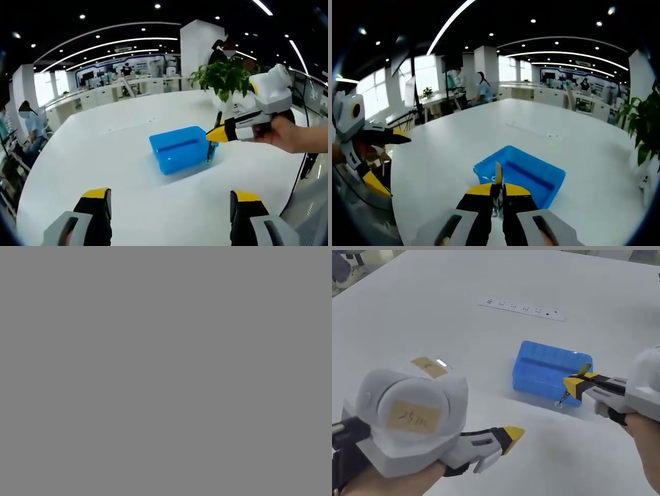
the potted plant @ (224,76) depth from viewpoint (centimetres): 51.1
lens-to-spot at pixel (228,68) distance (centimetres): 52.5
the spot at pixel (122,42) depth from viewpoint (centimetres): 402.7
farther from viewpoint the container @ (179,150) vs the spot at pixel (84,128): spot at pixel (84,128)
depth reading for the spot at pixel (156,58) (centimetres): 473.7
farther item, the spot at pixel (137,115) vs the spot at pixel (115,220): spot at pixel (137,115)
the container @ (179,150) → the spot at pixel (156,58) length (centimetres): 529.0
